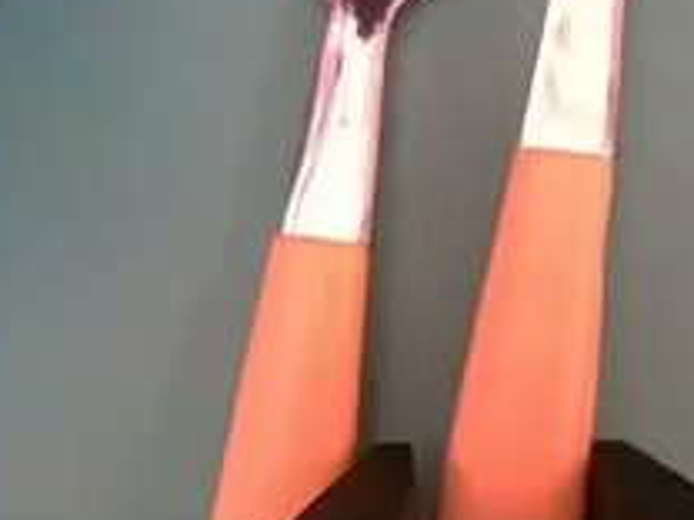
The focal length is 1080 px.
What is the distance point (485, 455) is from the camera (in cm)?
10.2

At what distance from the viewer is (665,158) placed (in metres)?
0.114

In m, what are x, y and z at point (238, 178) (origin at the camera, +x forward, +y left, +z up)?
(0.119, 0.012, 0.009)

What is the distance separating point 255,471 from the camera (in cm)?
10.5

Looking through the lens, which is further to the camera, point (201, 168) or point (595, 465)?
point (201, 168)

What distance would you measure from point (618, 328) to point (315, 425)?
3.3 centimetres

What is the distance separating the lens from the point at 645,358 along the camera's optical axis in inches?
4.38

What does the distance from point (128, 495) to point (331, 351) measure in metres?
0.029

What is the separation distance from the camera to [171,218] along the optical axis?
0.119 m

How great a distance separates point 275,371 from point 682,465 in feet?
0.141

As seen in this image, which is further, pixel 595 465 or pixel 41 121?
pixel 41 121

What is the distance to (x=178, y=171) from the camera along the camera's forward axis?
0.394ft

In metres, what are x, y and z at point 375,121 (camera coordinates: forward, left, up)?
(0.115, -0.003, 0.015)

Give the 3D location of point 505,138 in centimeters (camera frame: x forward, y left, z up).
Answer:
(11.4, -1.7, 1.3)

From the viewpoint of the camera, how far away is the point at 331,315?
0.108m

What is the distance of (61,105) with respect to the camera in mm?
123

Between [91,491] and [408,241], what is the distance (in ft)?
0.142

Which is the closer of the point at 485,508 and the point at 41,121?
the point at 485,508

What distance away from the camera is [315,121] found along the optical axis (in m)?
0.116

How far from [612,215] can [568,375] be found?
2.0cm
